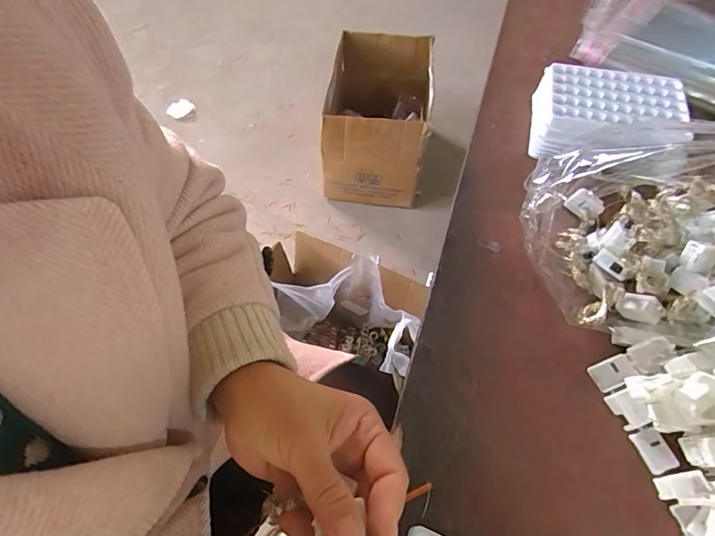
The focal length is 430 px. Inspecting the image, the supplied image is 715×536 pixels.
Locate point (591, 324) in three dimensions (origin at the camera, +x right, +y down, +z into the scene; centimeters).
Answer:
(17.2, 4.2, 33.2)

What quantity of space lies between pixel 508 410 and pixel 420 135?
2.780 feet

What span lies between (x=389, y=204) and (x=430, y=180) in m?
0.442

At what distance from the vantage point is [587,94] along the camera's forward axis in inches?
17.11

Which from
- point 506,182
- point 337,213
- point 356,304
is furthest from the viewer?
point 337,213

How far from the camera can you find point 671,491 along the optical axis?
0.292 meters

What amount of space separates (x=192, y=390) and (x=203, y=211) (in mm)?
145

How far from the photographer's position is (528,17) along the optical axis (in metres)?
0.573

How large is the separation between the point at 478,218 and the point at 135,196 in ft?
0.973

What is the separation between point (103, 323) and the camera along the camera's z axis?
0.205 metres

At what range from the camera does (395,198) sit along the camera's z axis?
1.257 meters

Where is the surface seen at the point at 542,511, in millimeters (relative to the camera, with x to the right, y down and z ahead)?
(122, 162, 295)

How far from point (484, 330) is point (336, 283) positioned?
1.615 ft

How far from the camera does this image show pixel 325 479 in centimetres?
21.6

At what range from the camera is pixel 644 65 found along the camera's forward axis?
0.480 m

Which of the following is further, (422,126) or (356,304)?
(422,126)

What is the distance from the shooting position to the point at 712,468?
0.966 ft

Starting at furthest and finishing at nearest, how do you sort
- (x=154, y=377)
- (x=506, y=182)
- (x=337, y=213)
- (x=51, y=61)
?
(x=337, y=213), (x=506, y=182), (x=154, y=377), (x=51, y=61)

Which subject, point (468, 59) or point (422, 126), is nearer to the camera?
point (422, 126)

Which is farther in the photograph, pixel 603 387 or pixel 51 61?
pixel 603 387

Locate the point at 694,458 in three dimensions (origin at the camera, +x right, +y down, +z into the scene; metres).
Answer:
(0.216, 0.123, 0.295)

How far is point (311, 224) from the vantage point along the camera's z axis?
127.9cm

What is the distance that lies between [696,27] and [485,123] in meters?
0.302
